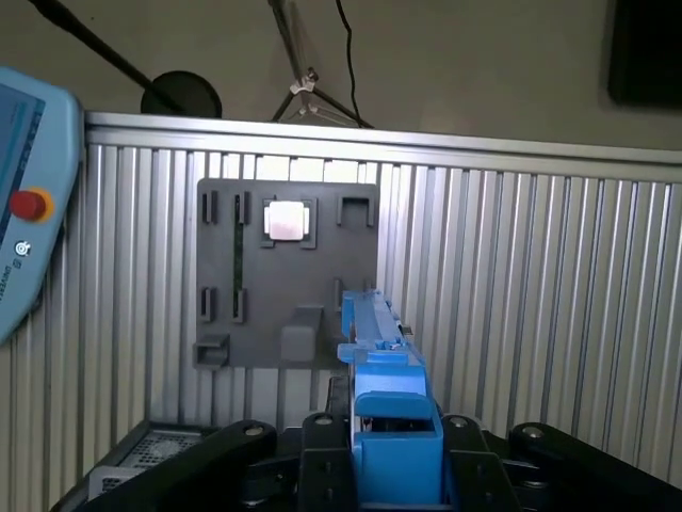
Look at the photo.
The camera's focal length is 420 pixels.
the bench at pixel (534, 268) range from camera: 49.2 cm
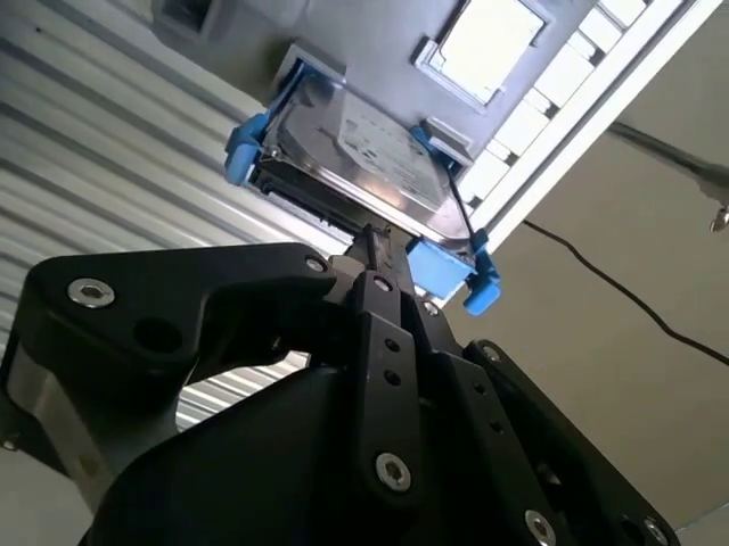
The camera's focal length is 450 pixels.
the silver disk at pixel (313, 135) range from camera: 18.6 cm
